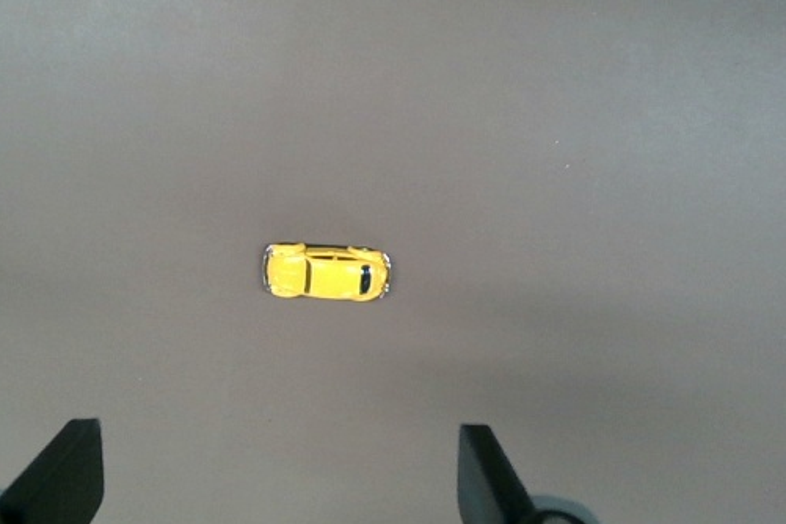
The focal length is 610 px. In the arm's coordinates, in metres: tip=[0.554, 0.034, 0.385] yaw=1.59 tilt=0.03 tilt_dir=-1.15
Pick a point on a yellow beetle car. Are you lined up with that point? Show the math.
Yellow beetle car: at (327, 272)
Where the gripper would land: (321, 227)
Error right in the picture: about 0.005 m
Error up in the picture: about -0.033 m
Picture right, in the arm's axes = (cos(yaw), sin(yaw)) = (cos(1.59), sin(1.59)) = (-0.019, 1.000)
Picture up, in the arm's axes = (-sin(yaw), cos(yaw)) = (-1.000, -0.019)
Move = error right * picture right + error up * picture up = 0.005 * (-0.019, 1.000) + (-0.033) * (-1.000, -0.019) = (0.033, 0.006) m
New position = tip + move = (0.554, 0.034) + (0.033, 0.006) = (0.587, 0.040) m
Length of the move = sqrt(0.033^2 + 0.006^2) = 0.034 m
Lined up (within 0.02 m)? 0.034 >= 0.02, so no
